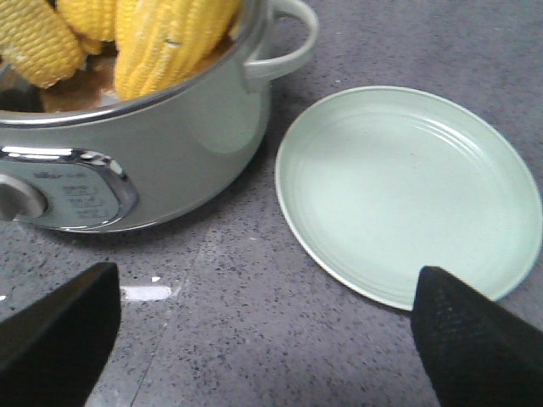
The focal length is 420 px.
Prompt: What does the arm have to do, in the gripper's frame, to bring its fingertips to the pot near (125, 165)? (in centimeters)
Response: left 7.9, then up 0.1, then forward 12.0

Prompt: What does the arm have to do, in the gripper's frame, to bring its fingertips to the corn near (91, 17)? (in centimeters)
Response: left 12.8, then up 7.8, then forward 23.0

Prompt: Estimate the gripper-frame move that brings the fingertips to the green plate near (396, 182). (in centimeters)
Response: right 10.3, then down 4.6, then forward 21.8

